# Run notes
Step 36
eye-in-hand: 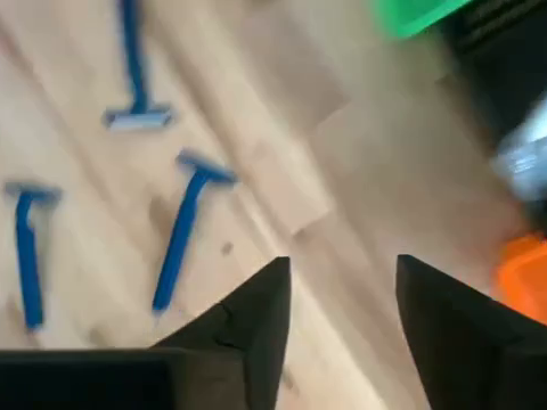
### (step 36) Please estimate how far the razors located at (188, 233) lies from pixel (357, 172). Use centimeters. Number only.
12.2

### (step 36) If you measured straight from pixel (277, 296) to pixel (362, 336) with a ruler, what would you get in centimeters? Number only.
18.1

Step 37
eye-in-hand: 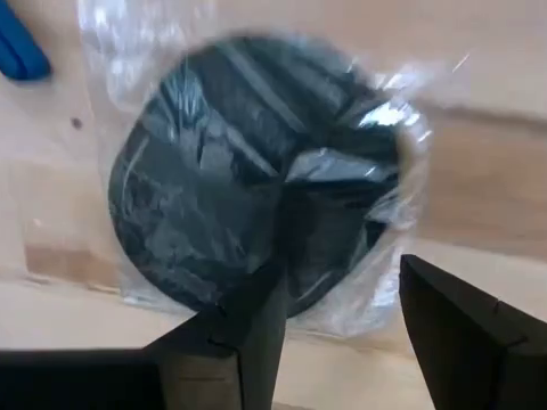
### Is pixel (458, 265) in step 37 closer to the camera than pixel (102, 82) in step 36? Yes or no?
Yes.

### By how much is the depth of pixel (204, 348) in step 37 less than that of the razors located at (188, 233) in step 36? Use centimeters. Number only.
20.4

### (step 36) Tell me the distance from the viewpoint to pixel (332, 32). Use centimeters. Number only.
21.7

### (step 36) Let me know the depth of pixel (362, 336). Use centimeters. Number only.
23.7

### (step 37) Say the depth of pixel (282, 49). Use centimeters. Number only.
10.1

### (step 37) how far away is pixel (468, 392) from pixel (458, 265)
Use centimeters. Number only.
6.7

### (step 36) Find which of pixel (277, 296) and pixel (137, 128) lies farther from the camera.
pixel (137, 128)

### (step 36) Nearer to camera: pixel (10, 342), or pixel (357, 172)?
pixel (357, 172)

